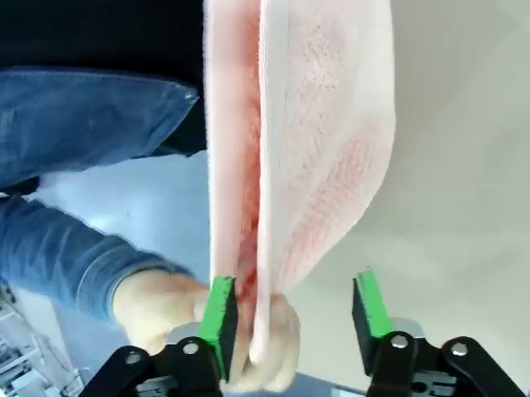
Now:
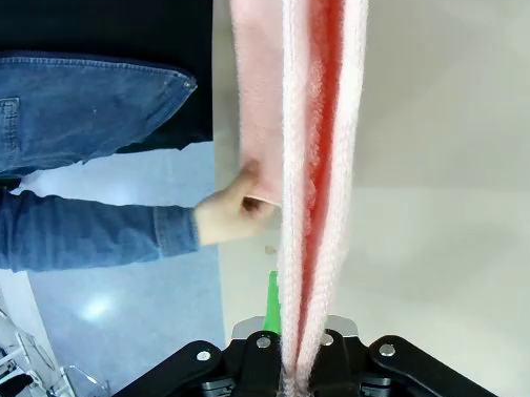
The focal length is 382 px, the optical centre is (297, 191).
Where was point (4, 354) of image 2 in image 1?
[20, 355]
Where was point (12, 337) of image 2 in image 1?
[28, 338]
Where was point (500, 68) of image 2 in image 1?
[475, 63]
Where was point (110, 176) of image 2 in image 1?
[126, 181]
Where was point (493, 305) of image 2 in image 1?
[477, 300]
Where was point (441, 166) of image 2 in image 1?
[420, 160]
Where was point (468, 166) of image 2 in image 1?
[447, 160]
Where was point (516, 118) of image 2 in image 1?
[493, 111]
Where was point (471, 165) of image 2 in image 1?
[450, 159]
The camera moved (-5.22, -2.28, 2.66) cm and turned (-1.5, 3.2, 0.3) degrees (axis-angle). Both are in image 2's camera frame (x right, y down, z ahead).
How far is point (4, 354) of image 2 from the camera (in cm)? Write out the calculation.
Match in image 1: (20, 355)
Lens distortion: too large to triangulate
Estimated depth ≈ 346.4 cm
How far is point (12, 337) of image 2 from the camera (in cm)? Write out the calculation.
Match in image 1: (28, 338)
Lens distortion: too large to triangulate
Estimated depth ≈ 347.0 cm
